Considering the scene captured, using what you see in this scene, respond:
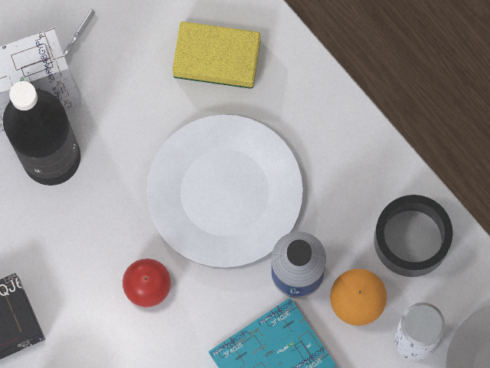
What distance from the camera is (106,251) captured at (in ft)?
8.110

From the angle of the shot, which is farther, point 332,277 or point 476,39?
point 476,39

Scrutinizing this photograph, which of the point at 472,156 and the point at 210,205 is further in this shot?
the point at 472,156

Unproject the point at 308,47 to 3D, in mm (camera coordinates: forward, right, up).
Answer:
(2529, 83, 177)

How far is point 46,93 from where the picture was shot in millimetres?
2312

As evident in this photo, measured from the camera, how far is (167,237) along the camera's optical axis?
246.0 centimetres

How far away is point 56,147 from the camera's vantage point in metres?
2.333

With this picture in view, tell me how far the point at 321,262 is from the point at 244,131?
0.751ft

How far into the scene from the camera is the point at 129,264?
97.16 inches

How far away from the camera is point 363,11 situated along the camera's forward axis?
3.230 meters

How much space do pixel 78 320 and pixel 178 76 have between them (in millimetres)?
340

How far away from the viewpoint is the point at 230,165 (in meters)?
2.491

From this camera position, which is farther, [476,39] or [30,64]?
[476,39]

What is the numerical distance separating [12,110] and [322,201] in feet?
1.436

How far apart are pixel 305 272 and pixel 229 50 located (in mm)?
328

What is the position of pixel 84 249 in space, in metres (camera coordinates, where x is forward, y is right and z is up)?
(2.473, -0.205, -0.084)

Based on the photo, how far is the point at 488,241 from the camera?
2.469 m

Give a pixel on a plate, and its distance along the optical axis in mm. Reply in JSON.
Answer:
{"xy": [224, 190], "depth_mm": 2484}
